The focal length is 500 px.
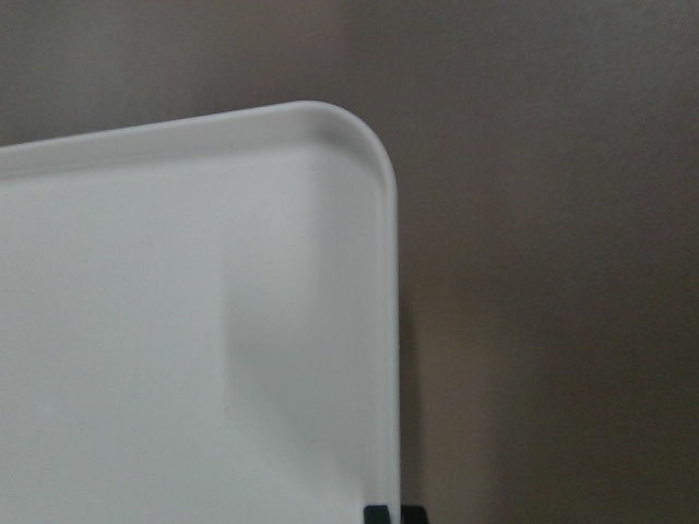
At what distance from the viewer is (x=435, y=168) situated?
0.865 feet

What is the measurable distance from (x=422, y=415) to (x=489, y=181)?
0.410 feet

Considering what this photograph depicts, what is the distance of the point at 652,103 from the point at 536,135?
0.162ft

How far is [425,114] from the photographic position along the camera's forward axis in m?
0.27

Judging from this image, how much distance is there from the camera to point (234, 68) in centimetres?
32.1

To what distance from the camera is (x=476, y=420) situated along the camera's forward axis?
9.90 inches

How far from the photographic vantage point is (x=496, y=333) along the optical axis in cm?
24.9

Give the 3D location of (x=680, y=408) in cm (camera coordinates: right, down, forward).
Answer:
(14.1, 6.4, 21.6)

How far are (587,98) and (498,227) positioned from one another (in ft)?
0.23

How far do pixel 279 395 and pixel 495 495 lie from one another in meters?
0.12

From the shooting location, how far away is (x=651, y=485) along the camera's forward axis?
0.22 metres

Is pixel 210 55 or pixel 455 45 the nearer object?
pixel 455 45

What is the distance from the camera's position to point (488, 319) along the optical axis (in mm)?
250

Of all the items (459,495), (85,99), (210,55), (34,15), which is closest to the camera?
(459,495)

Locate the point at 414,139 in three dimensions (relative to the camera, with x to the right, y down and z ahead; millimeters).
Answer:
(34, -65, 269)

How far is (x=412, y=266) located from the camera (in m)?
0.27

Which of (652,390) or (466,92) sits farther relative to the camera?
(466,92)

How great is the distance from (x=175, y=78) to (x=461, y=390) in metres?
0.27

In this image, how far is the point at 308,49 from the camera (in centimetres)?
29.8

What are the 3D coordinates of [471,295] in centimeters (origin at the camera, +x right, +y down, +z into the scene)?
(6.1, 1.8, 25.4)

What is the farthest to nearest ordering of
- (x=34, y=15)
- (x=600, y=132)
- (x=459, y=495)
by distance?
1. (x=34, y=15)
2. (x=459, y=495)
3. (x=600, y=132)

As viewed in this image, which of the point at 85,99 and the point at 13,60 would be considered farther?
the point at 13,60

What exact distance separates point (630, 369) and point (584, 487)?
58 millimetres
